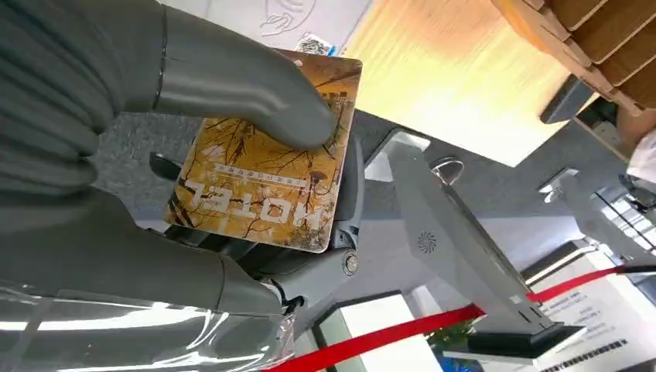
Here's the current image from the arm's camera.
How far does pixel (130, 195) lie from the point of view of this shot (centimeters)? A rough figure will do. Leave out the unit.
132
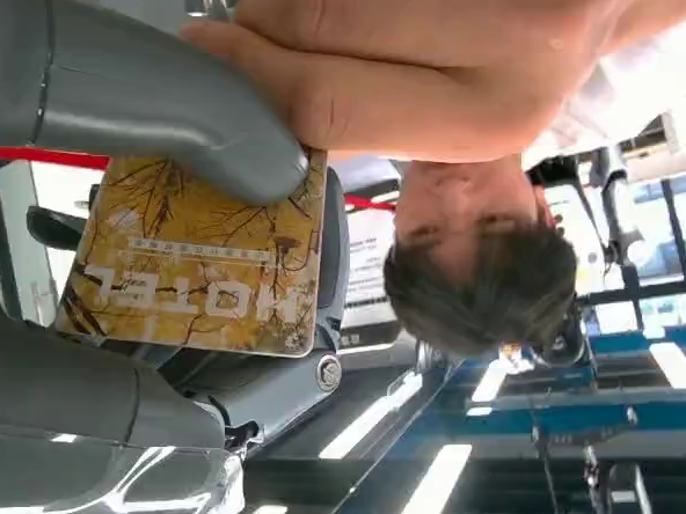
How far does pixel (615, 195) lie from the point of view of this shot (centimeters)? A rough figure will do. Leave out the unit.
192
